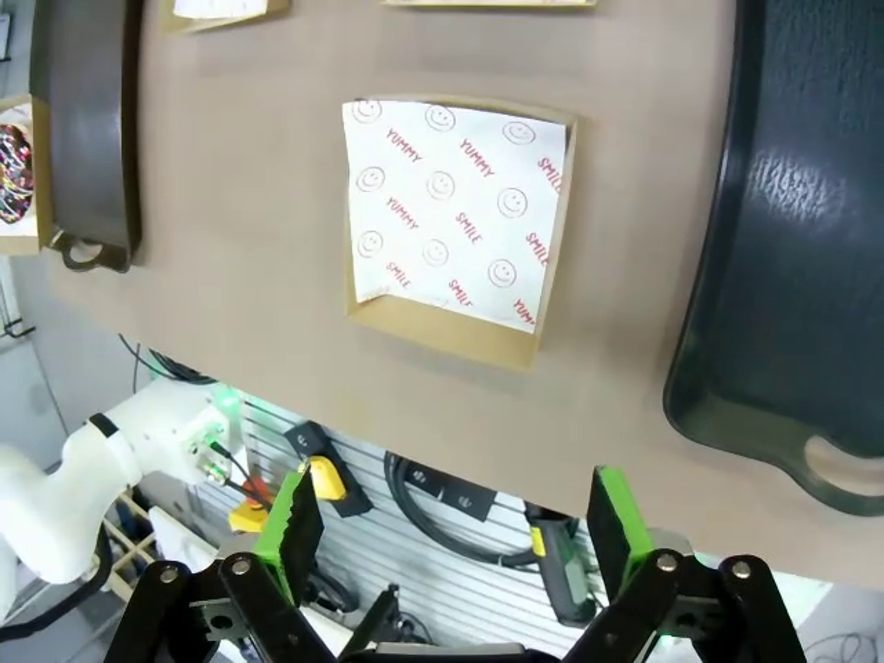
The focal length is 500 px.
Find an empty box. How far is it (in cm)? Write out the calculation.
Location: (448, 221)
Edge pixels: (425, 345), (463, 100)
Apparent span = √((463 - 425)² + (345 - 100)²) = 248 px
True span ≈ 14.6 cm
Depth = focal length · true span / apparent span = 500 · 14.6 / 248 = 29.4 cm
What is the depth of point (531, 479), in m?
0.348
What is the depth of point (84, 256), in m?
0.500
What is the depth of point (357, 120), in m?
0.263
